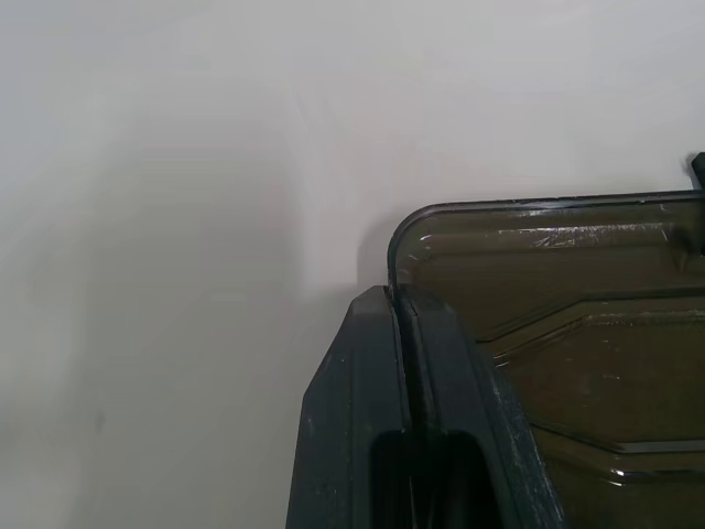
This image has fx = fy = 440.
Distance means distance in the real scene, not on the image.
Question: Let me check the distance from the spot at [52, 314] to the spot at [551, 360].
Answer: 0.120 meters.

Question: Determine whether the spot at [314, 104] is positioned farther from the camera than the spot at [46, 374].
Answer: Yes.

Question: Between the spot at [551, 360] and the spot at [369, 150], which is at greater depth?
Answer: The spot at [369, 150].

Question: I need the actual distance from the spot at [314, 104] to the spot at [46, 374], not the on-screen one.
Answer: 0.098 meters.

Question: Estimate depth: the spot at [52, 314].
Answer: 0.105 meters.

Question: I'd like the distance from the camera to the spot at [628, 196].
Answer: 0.108 meters.

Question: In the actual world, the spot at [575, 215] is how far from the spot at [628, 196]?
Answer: 0.015 meters.

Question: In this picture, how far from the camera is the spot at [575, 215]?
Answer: 0.107 meters.

